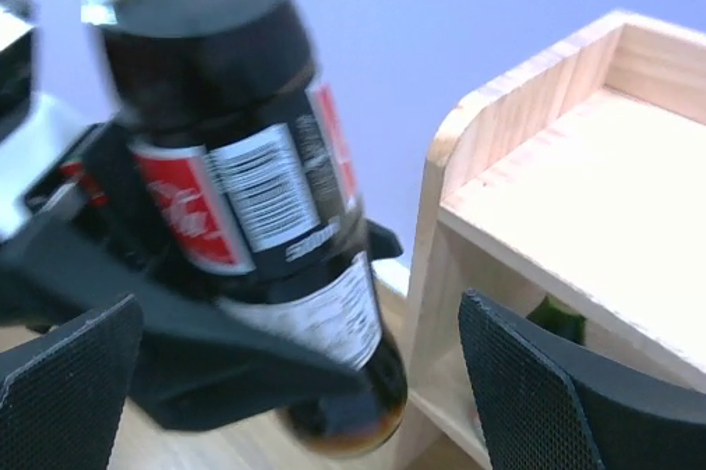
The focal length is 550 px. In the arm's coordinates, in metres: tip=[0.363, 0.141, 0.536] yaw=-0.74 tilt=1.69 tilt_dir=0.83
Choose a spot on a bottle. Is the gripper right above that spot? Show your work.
Bottle: pixel (226, 103)
Going straight down, the gripper lands at: (309, 462)
Error right in the picture ≈ -0.016 m
Error up in the picture ≈ 0.030 m
Picture right, in the arm's axes = (cos(yaw), sin(yaw)) = (cos(-0.74), sin(-0.74)) = (0.738, -0.674)
Picture up, in the arm's axes = (-sin(yaw), cos(yaw)) = (0.674, 0.738)
Move = error right × picture right + error up × picture up = -0.016 × (0.738, -0.674) + 0.030 × (0.674, 0.738) = (0.008, 0.033) m
Target = tip + move = (0.363, 0.141) + (0.008, 0.033) = (0.371, 0.174) m
Distance to move = √(0.008² + 0.033²) = 0.034 m
Lined up (within 0.02 m)? 0.034 ≥ 0.02, so no
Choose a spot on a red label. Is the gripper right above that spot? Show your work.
Red label: pixel (180, 186)
Going straight down, the gripper lands at: (309, 462)
Error right in the picture ≈ -0.033 m
Error up in the picture ≈ 0.026 m
Picture right, in the arm's axes = (cos(yaw), sin(yaw)) = (cos(-0.74), sin(-0.74)) = (0.738, -0.674)
Picture up, in the arm's axes = (-sin(yaw), cos(yaw)) = (0.674, 0.738)
Move = error right × picture right + error up × picture up = -0.033 × (0.738, -0.674) + 0.026 × (0.674, 0.738) = (-0.007, 0.041) m
Target = tip + move = (0.363, 0.141) + (-0.007, 0.041) = (0.356, 0.182) m
Distance to move = √((-0.007)² + 0.041²) = 0.042 m
Lined up (within 0.02 m)? 0.042 ≥ 0.02, so no
